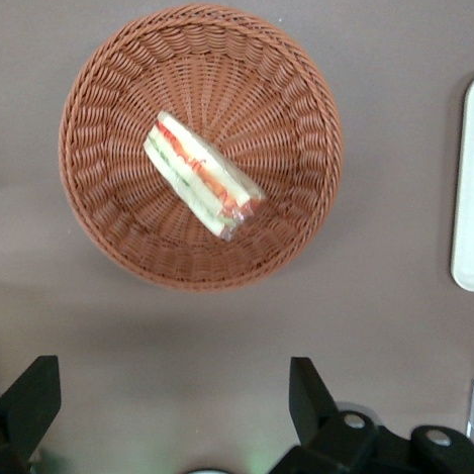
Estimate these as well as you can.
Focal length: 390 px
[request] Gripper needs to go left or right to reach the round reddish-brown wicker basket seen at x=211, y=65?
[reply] Right.
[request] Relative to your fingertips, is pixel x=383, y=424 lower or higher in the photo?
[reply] Lower.
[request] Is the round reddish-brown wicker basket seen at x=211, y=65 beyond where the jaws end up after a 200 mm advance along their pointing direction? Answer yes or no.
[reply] Yes.
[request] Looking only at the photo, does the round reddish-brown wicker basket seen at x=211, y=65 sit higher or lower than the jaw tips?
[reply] Higher.
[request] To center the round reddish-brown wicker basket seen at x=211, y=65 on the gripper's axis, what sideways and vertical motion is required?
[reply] Right 19 mm, up 188 mm.
